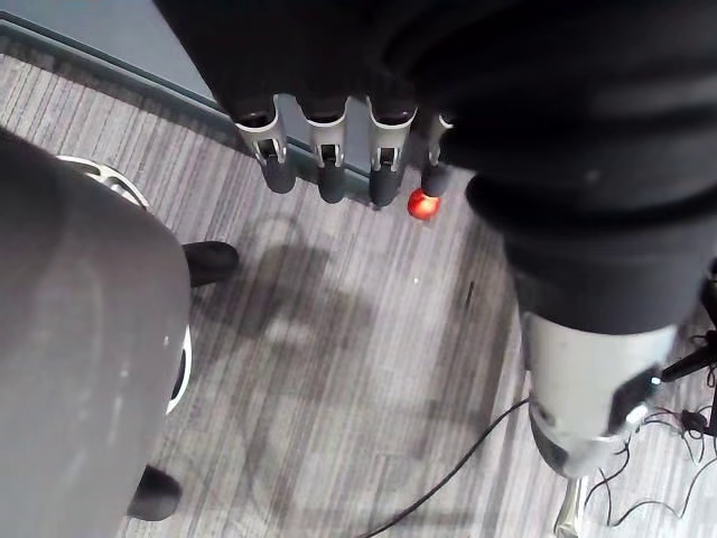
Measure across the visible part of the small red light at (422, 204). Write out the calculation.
True size ~ 6.1 cm
Opposite edges: (409, 198), (436, 212)
Size in pixels = sqrt((436 - 409)**2 + (212 - 198)**2) = 30 px
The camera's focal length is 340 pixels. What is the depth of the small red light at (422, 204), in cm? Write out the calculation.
Depth = focal length * true size / size in pixels = 340 * 6.1 / 30 = 69.1 cm
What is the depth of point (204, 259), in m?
0.546
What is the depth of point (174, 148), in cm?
53.4
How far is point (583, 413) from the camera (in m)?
0.101
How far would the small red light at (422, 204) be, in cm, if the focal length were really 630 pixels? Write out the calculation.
Depth = focal length * true size / size in pixels = 630 * 6.1 / 30 = 128.1 cm
